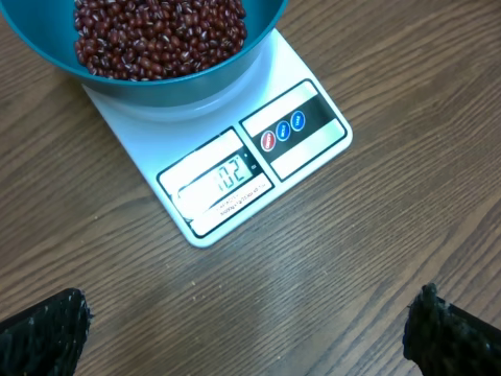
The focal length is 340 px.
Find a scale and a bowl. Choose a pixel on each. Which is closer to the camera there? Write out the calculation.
Scale: pixel (225, 149), depth ≈ 25.0 cm
Bowl: pixel (40, 19), depth ≈ 20.3 cm
Comparison: 20.3 < 25.0
Closer to the camera: bowl
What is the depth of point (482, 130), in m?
0.293
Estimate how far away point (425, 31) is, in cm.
31.0
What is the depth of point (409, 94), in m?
0.295
